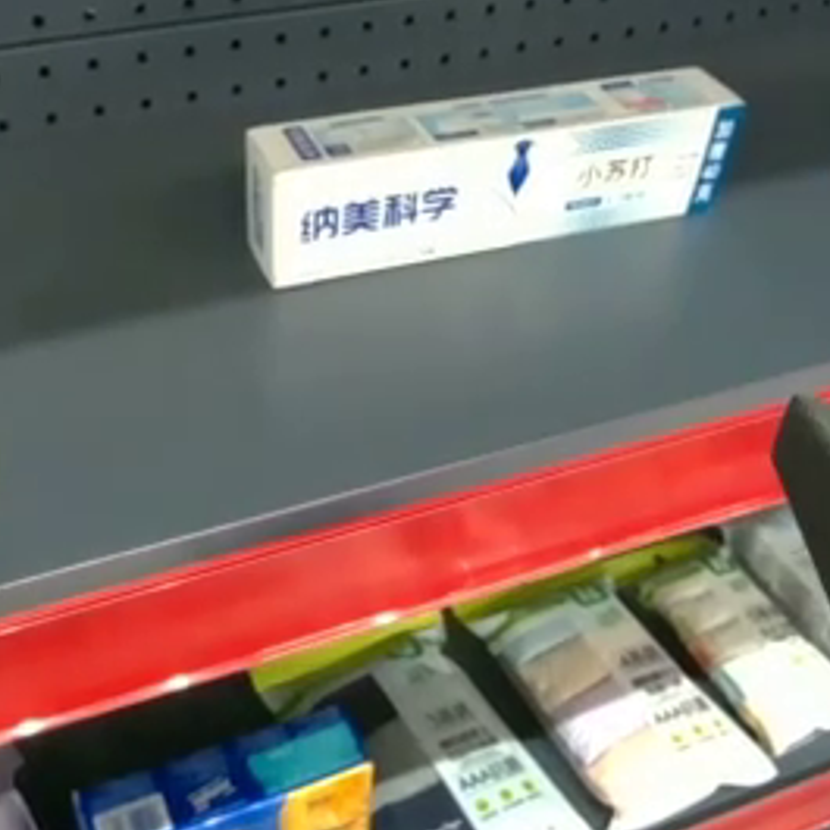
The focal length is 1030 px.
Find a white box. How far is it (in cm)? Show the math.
Location: (496, 173)
Opposite edges: (484, 94), (507, 246)
Span in pixels = sqrt((507 - 484)^2 + (246 - 94)^2) = 154 px
Actual span: about 6.7 cm
Distance = focal length * actual span / span in pixels = 1030 * 6.7 / 154 = 44.8 cm
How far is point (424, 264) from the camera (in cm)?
45.4
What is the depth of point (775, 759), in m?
0.743
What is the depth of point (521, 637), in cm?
79.4
